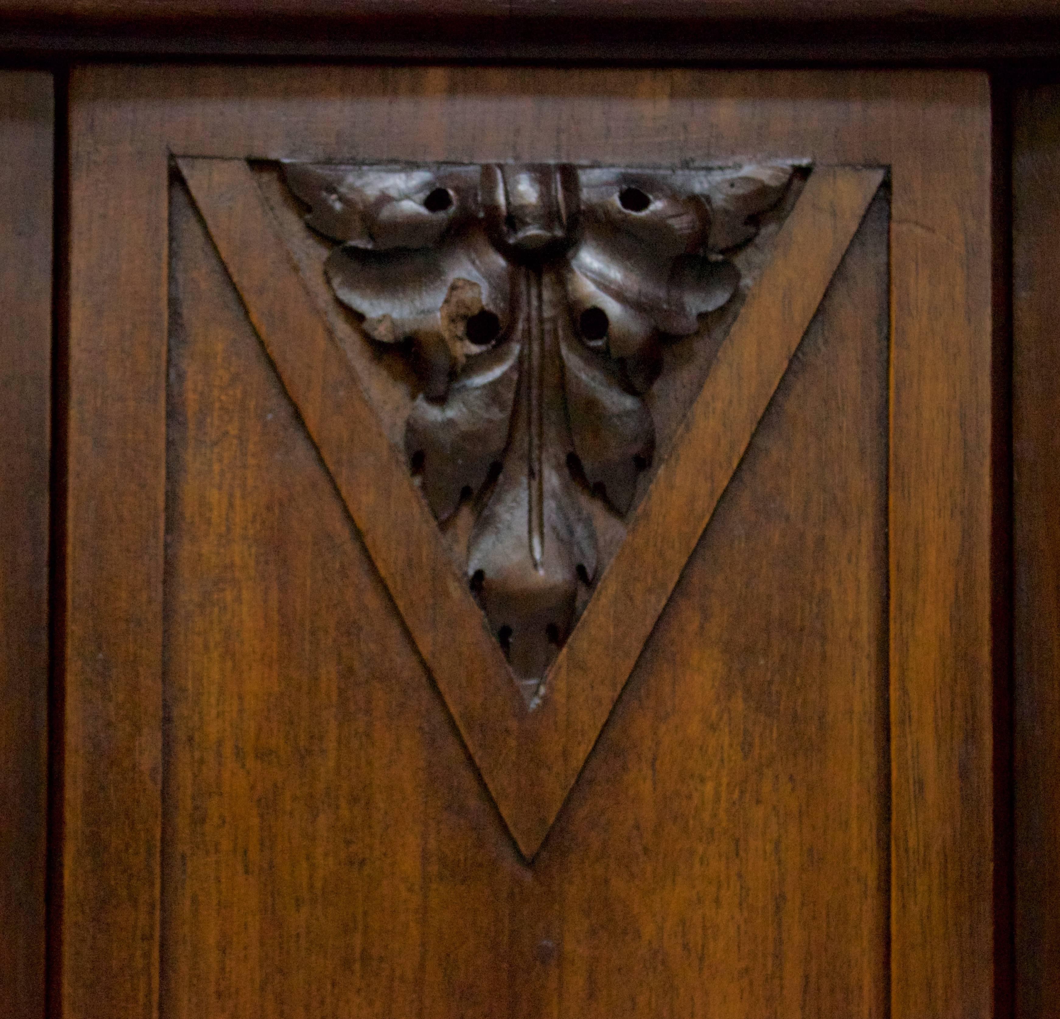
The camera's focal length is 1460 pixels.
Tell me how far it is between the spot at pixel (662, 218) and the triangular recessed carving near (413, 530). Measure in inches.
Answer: Approximately 5.4 inches
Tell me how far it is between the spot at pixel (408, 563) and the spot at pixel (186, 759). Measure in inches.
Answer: Approximately 4.0 inches
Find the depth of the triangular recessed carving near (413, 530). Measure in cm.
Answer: Approximately 49.9 centimeters
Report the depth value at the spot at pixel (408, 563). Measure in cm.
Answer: Approximately 49.9 centimeters
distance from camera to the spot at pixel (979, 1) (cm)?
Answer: Approximately 48.1 centimeters
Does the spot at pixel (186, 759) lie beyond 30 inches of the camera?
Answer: Nope
